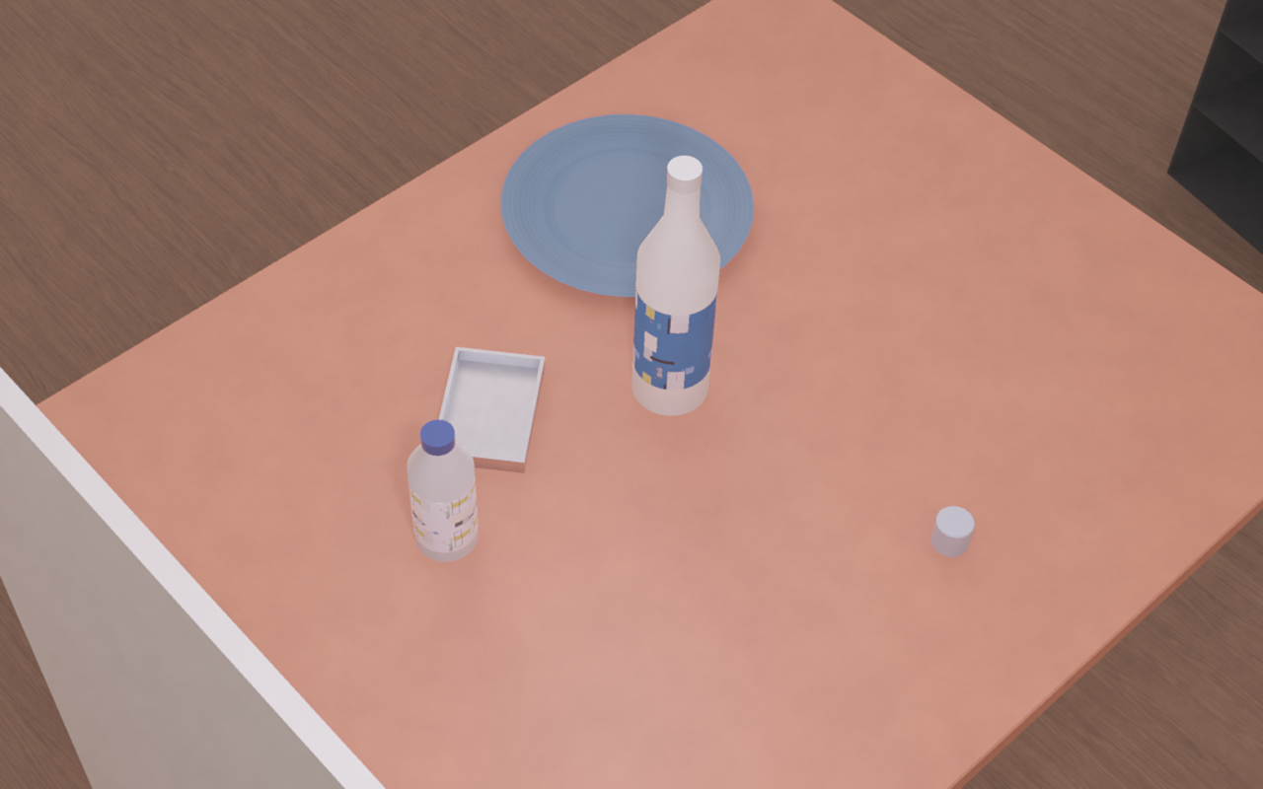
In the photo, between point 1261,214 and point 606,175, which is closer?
point 606,175

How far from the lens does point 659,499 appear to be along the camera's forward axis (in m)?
1.779

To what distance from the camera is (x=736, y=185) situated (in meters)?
2.022

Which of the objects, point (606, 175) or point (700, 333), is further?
point (606, 175)

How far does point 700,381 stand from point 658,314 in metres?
0.115

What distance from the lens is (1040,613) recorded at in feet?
5.616

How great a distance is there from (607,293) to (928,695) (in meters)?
0.535

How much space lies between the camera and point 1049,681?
1669 mm

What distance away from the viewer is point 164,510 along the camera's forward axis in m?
1.757

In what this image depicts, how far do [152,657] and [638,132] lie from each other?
32.44 inches

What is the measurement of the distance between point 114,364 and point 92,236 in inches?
52.30

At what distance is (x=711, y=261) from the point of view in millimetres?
1701

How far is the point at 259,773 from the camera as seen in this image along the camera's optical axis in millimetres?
1482

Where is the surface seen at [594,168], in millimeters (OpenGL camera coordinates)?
(-40, 246, -2045)

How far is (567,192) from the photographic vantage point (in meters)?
2.021

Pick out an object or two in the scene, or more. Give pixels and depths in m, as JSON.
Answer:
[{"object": "tray", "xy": [493, 405], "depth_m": 1.840}, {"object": "plate", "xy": [615, 197], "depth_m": 2.018}]

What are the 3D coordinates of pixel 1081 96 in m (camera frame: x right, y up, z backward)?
(0.810, 0.537, -3.390)

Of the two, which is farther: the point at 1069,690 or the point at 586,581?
the point at 1069,690
